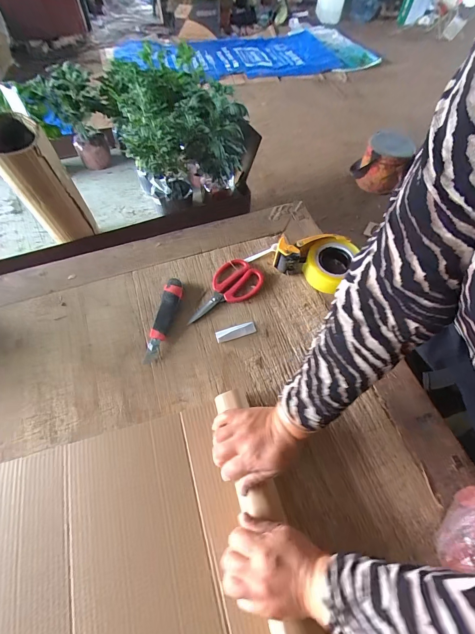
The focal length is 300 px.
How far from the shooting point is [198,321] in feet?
1.955

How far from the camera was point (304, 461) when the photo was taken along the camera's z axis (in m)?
0.476

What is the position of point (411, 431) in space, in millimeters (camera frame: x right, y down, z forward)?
(296, 195, 507)

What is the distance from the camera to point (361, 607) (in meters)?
0.287

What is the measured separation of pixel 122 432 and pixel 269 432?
25.0 centimetres

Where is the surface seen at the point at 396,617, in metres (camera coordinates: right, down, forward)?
(0.140, 0.265, 0.263)

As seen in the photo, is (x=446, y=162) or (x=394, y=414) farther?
(x=394, y=414)

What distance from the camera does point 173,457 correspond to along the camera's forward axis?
48.7 centimetres

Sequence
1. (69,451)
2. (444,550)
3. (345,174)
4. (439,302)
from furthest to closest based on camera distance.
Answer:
(345,174)
(69,451)
(444,550)
(439,302)

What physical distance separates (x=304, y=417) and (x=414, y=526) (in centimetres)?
25.6

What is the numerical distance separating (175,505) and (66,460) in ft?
0.609

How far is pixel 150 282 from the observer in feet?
2.103

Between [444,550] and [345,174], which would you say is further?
[345,174]

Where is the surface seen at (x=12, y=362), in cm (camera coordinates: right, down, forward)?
(-41.5, 8.4, 54.8)

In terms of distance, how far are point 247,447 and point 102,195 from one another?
0.984 meters

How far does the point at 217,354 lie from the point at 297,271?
0.847ft

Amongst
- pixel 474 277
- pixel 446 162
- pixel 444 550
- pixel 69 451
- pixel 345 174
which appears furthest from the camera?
pixel 345 174

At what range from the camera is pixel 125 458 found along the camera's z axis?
480mm

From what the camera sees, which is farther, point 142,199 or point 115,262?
point 142,199

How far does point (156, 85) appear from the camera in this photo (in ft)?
3.294

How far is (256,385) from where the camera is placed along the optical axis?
53.9 centimetres

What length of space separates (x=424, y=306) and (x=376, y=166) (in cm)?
178.3

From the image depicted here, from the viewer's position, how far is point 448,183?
200mm
